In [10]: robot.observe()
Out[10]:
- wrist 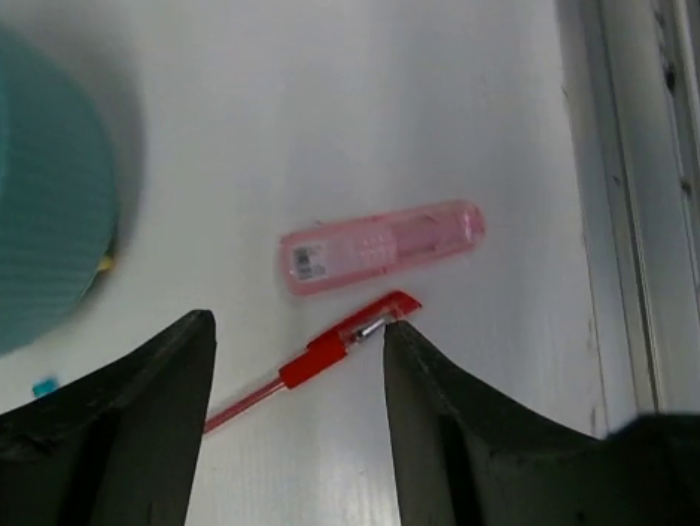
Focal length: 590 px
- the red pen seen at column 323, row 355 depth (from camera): 10 in.
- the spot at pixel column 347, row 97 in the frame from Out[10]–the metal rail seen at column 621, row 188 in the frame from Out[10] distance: 5 in.
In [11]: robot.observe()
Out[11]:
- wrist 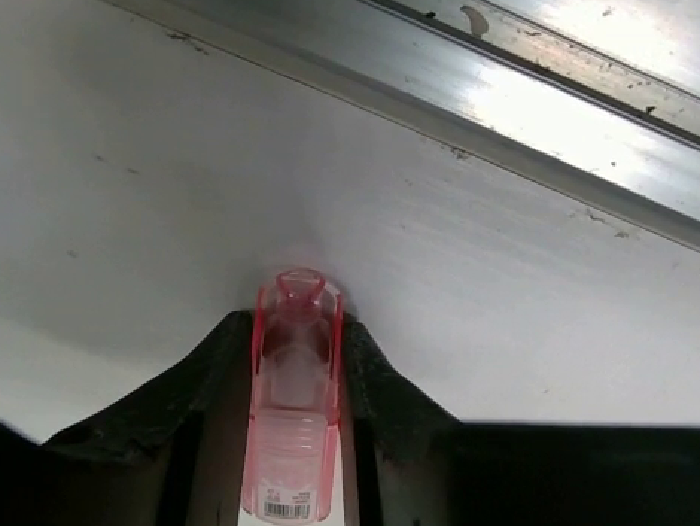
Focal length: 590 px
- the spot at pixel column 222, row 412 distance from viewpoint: 4 in.
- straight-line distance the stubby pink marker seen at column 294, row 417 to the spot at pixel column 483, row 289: 2 in.
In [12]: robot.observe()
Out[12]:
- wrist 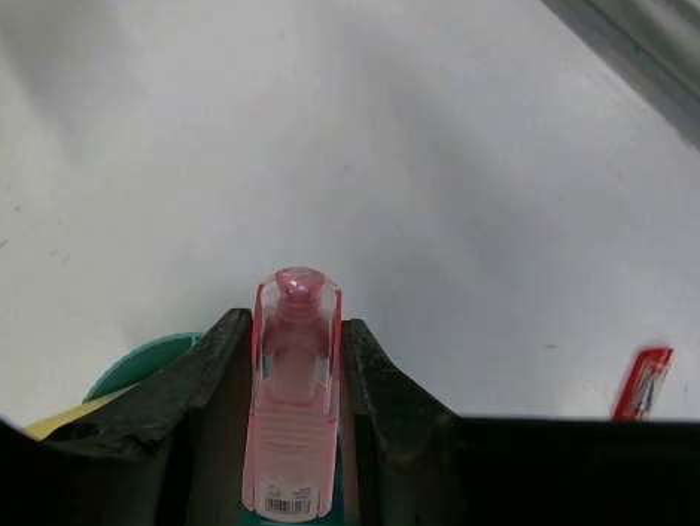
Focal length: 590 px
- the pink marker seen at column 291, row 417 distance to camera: 5 in.
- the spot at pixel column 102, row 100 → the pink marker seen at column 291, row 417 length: 13 in.
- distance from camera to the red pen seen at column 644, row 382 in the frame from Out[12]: 11 in.
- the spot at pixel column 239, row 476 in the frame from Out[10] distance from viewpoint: 10 in.
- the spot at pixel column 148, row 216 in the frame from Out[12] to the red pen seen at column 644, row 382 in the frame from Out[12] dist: 12 in.
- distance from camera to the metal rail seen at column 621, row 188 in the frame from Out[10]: 10 in.
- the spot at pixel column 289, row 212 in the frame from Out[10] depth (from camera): 10 in.
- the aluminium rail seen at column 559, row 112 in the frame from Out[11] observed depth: 5 in.
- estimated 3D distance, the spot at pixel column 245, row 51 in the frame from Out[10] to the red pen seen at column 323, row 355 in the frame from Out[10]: 5 in.
